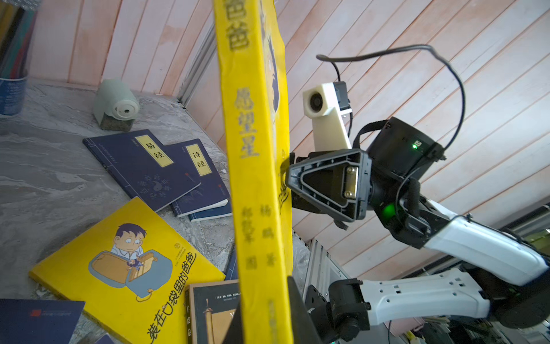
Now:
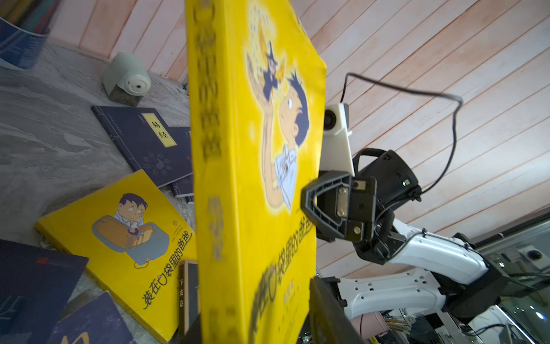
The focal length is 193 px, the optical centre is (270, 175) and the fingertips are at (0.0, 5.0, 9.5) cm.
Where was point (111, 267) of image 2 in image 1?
[111, 306]
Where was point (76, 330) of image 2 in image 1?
out of view
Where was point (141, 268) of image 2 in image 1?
[144, 301]
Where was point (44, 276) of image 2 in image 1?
[38, 329]
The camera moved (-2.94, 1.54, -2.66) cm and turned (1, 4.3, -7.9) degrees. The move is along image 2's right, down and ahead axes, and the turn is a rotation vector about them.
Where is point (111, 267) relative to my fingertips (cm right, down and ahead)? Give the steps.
Same point in image 1: (111, 306)
Lens distortion: small
Without the rotation = (111, 306) rotated by (-1, -4.3, 7.9) degrees = (64, 295)
Parallax in x = 64 - 111 = -47 px
Pixels from centre = 64 - 270 = -206 px
Depth = (focal length × move right - pixels from centre × move ahead) / parallax = (193 × (-2.94) - (-206) × (-2.66)) / (-47) = (-567.42 - 547.96) / (-47) = -1115.38 / (-47) = 23.7 cm
Right of the camera ≈ -19.5 cm
Down from the camera ≈ 10.6 cm
From the fingertips = (right, down, depth) - fingertips = (-19.5, 10.6, 23.7) - (0.0, 5.0, 9.5) = (-19.5, 5.6, 14.2) cm
Is that point where the fingertips would close? no
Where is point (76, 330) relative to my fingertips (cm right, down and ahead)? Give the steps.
Same point in image 1: out of view, so can't triangulate
Depth by eye ≈ 19.4 cm
Right of the camera ≈ -19.7 cm
Down from the camera ≈ 14.6 cm
From the fingertips = (right, down, depth) - fingertips = (-19.7, 14.6, 19.4) - (0.0, 5.0, 9.5) = (-19.7, 9.6, 9.9) cm
Is that point where the fingertips would close? no
